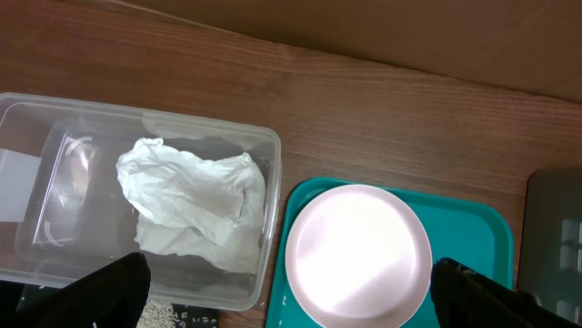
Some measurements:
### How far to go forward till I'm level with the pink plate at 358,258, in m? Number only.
0.227

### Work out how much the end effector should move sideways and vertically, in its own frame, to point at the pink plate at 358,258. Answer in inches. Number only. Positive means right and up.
(+3.5, -8.3)

